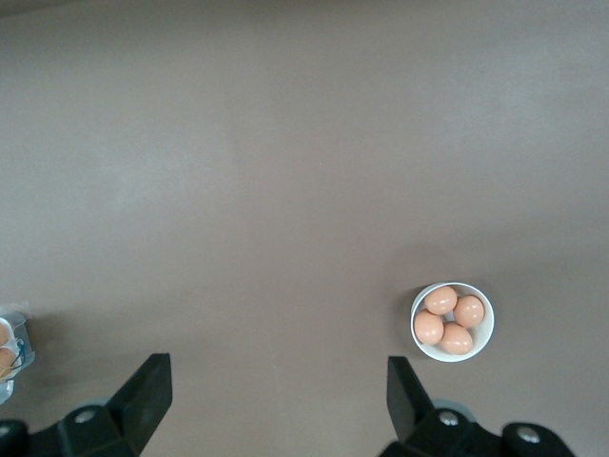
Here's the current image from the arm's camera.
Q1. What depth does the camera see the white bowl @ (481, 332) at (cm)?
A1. It's 53.5 cm away.

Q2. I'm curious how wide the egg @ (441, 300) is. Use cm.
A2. Somewhere near 4.6 cm.

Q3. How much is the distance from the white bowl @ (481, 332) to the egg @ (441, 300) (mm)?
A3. roughly 86 mm

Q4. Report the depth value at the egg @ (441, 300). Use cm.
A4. Approximately 51.5 cm.

